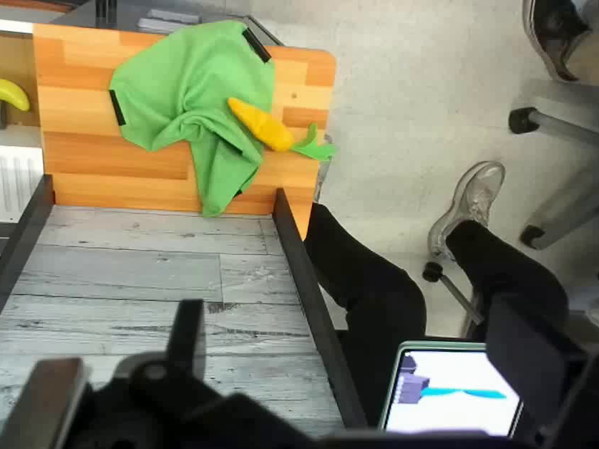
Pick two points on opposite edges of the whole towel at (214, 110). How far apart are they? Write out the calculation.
True size ≈ 19.4 cm
Edges: (150, 47), (262, 158)
Size in pixels = √((262 − 150)² + (158 − 47)²) = 158 px
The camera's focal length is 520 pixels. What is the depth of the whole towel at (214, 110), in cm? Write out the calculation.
Depth = focal length × true size / size in pixels = 520 × 19.4 / 158 = 63.8 cm
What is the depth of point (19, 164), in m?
0.734
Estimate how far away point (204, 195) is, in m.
0.731
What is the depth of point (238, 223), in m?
0.767
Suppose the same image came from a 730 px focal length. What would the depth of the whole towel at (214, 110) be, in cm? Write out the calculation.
Depth = focal length × true size / size in pixels = 730 × 19.4 / 158 = 89.6 cm
